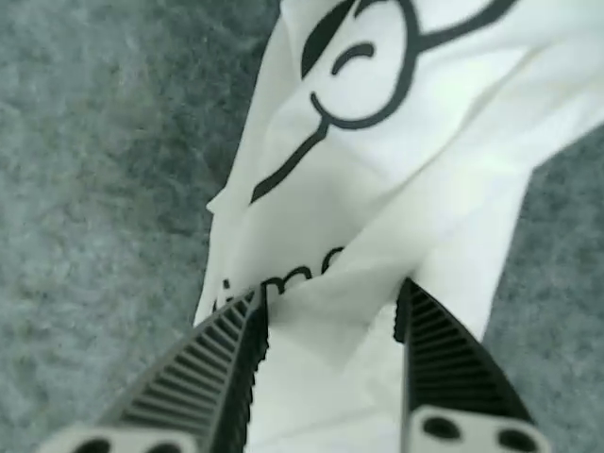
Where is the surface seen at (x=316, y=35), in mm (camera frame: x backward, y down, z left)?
(-125, -56, -5)

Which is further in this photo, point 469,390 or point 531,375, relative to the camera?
point 531,375

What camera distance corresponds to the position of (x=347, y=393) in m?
0.158

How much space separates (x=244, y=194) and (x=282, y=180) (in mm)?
18

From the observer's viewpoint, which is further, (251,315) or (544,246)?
(544,246)

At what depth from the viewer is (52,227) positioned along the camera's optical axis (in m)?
0.166

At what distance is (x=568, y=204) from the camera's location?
0.138 meters

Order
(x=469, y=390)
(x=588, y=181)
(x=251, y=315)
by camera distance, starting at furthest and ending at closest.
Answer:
(x=588, y=181) → (x=251, y=315) → (x=469, y=390)

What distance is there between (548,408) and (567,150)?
3.52 inches

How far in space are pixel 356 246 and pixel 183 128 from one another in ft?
0.243

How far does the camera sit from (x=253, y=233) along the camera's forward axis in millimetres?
139

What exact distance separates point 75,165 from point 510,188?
0.499 ft

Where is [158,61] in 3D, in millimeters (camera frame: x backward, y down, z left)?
(-148, -57, 49)

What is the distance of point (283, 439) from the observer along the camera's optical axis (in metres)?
0.166

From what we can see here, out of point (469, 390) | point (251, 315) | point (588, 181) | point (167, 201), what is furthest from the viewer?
point (167, 201)

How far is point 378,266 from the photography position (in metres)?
0.129

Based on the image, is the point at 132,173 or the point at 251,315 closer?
the point at 251,315

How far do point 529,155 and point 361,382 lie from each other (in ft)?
0.310

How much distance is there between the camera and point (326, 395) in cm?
16.0

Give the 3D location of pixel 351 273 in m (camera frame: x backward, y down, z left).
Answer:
(-0.130, 0.014, -0.016)

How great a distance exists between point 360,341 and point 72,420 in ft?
0.428

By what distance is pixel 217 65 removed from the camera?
14.5cm

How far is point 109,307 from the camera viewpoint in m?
0.168
